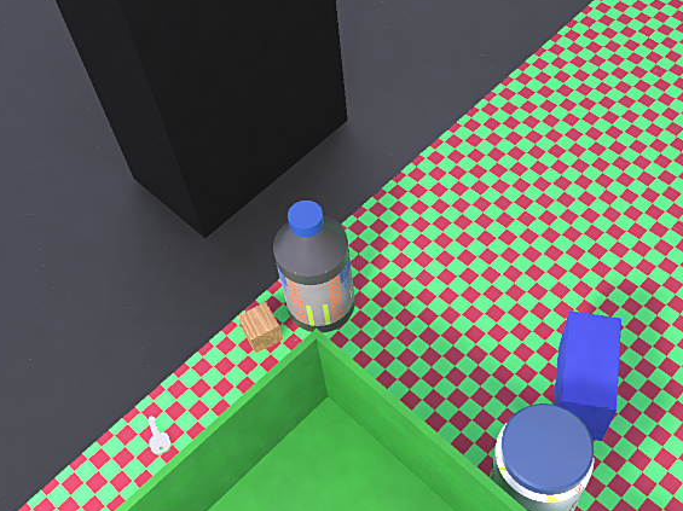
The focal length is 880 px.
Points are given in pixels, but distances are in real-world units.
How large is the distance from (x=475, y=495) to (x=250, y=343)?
0.28 m

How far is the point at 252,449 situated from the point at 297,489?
56mm

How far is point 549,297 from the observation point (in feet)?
2.86

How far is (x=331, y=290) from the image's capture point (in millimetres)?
809

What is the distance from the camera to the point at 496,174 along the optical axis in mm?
960

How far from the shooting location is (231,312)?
1.98 m

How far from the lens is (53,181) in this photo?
2219 mm

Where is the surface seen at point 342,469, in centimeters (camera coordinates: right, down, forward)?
(0.1, 19.1, 79.0)

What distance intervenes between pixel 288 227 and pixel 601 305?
0.32m

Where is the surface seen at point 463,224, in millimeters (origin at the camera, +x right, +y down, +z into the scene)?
(128, -33, 928)

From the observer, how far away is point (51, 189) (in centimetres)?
220.7

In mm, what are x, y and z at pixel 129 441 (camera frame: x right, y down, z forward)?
(-196, 173, 822)

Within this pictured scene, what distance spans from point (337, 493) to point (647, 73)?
1.988 ft

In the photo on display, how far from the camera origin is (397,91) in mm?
2303

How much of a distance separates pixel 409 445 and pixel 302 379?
0.11 m

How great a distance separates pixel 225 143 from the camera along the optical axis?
1932 millimetres

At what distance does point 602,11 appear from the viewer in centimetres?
108.4
